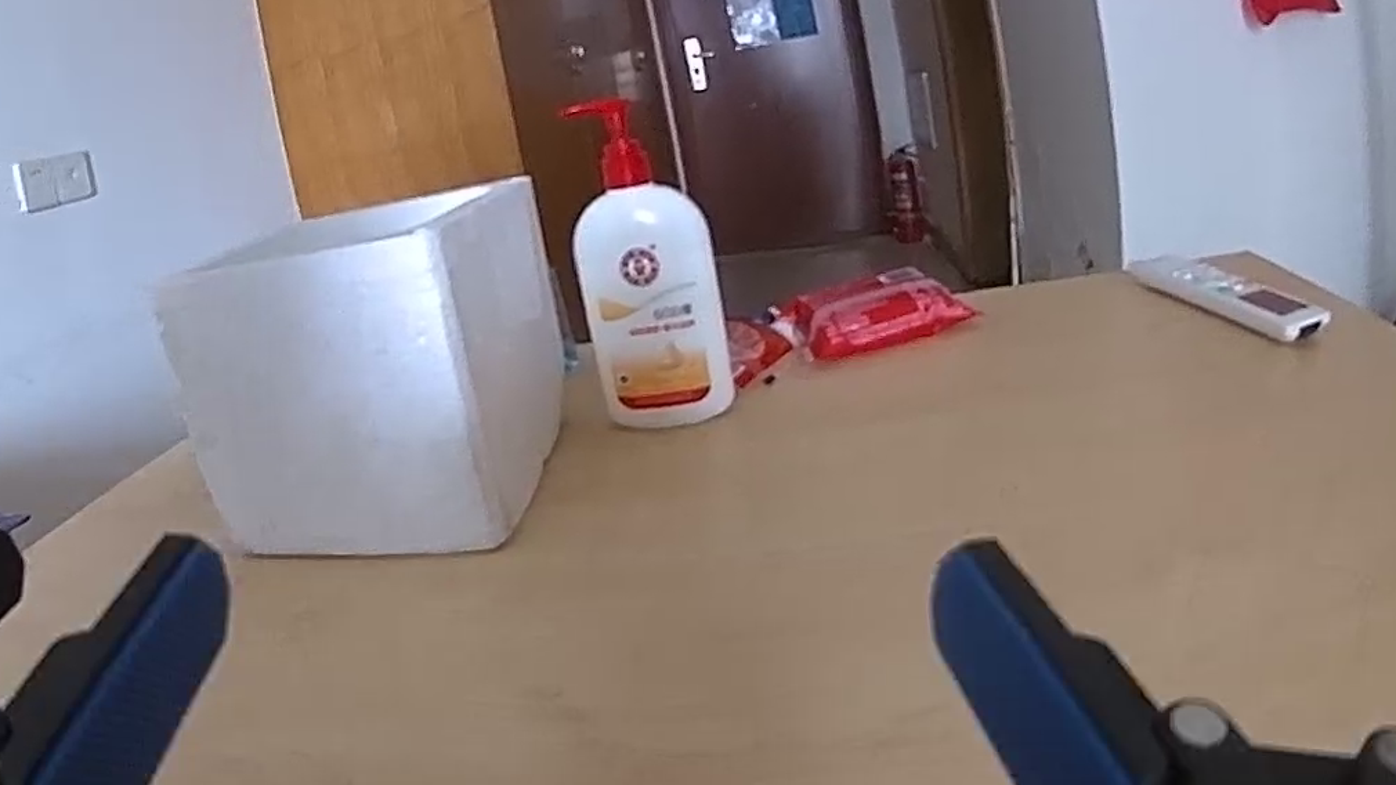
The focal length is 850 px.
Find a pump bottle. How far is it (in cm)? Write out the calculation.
Pixel: (657, 314)
Edges: (618, 100), (671, 426)
Apparent size = √((671 − 618)² + (426 − 100)²) = 330 px
Real size ≈ 19.7 cm
Depth = focal length × real size / apparent size = 850 × 19.7 / 330 = 50.7 cm
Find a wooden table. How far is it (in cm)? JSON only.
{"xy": [716, 673], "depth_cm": 28.3}
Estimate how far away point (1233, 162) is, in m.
1.39
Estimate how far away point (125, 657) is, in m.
0.08
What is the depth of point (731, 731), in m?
0.25
